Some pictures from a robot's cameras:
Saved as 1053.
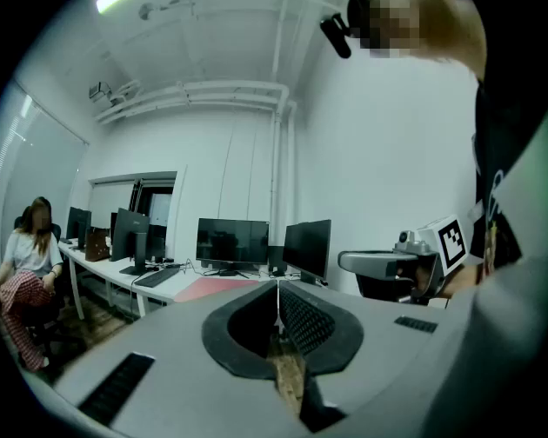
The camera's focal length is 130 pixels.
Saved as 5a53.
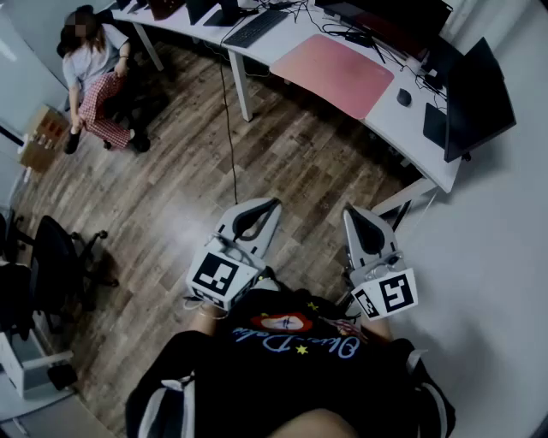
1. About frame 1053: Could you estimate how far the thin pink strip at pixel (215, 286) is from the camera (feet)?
2.4 ft
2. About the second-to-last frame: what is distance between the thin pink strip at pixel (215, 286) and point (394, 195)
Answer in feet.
3.7 ft
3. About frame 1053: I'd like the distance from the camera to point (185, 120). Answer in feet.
4.6 ft
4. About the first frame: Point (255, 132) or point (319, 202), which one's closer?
Point (319, 202)
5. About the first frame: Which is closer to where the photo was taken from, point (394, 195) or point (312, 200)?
Point (394, 195)
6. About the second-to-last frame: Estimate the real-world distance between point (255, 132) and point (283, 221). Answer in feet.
4.0 ft
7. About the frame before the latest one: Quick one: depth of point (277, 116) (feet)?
4.9 ft
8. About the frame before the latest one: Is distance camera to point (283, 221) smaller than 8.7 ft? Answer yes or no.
Yes
